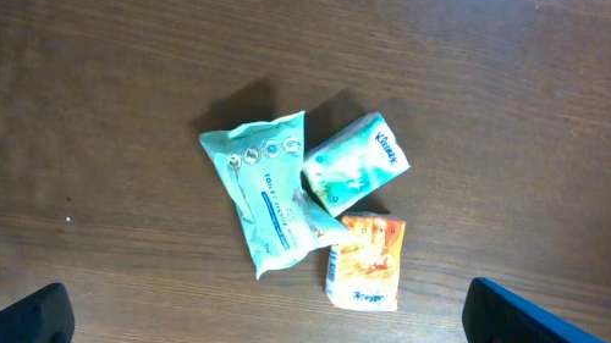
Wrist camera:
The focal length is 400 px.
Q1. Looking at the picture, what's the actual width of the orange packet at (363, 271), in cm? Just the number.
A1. 5.7

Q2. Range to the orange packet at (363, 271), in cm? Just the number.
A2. 31.2

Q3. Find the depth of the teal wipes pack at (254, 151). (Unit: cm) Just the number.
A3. 29.3

